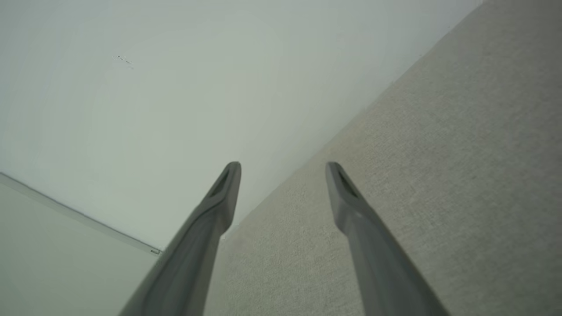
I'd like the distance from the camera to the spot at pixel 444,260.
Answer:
about 15.9 cm
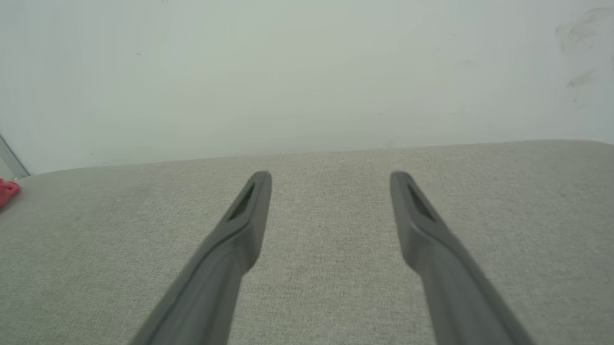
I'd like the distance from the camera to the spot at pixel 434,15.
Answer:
about 49.1 cm
